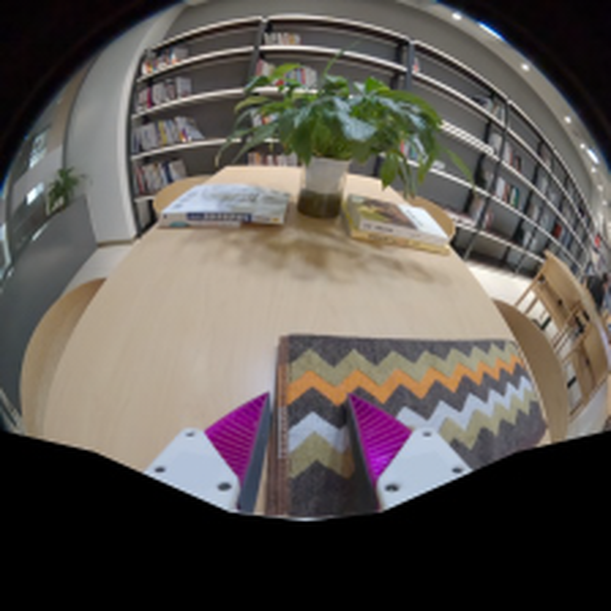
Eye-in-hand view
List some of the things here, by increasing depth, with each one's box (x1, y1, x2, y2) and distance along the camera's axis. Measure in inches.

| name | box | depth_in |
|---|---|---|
| zigzag patterned cloth | [267, 336, 546, 516] | 7.5 |
| book | [158, 183, 289, 226] | 16.9 |
| book | [346, 194, 447, 245] | 17.0 |
| book | [341, 199, 450, 254] | 17.5 |
| wooden chair | [153, 175, 210, 215] | 24.4 |
| wooden chair | [409, 196, 456, 240] | 30.8 |
| book | [175, 117, 205, 142] | 50.9 |
| book | [169, 158, 185, 183] | 60.8 |
| book | [469, 194, 494, 229] | 71.3 |

